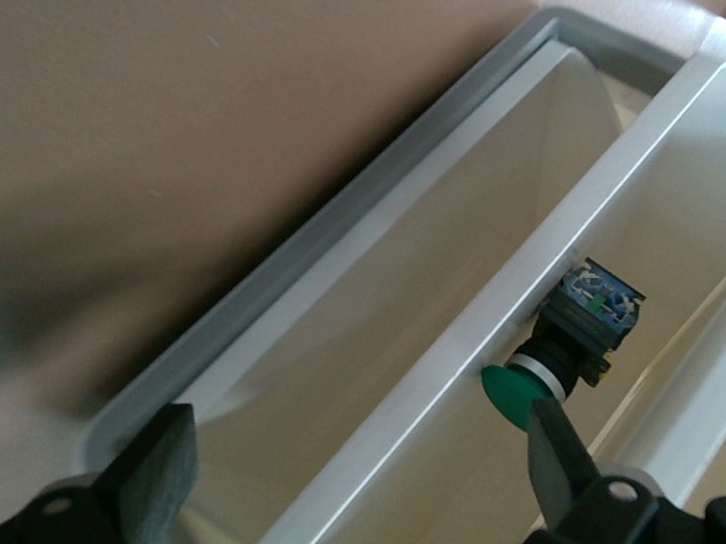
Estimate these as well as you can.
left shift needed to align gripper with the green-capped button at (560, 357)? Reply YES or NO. NO.
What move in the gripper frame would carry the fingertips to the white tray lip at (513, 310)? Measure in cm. Right 4.6cm, then up 2.6cm, then forward 1.7cm.
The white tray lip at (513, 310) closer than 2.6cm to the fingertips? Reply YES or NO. NO.
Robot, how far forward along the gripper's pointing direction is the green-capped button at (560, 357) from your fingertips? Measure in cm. Around 6.7cm.
